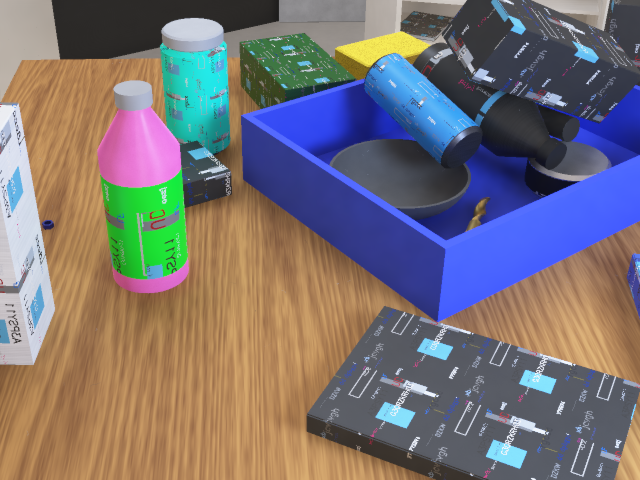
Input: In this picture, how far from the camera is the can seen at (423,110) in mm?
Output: Looking through the camera, the can seen at (423,110) is about 907 mm away.
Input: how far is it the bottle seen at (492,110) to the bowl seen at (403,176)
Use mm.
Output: A straight line from the bottle seen at (492,110) to the bowl seen at (403,176) would be 114 mm long.
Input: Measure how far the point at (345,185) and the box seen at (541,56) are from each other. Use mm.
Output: The point at (345,185) and the box seen at (541,56) are 241 mm apart.
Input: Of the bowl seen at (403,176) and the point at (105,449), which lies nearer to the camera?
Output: Comparing the bowl seen at (403,176) and the point at (105,449), the smaller distance from the camera belongs to the point at (105,449).
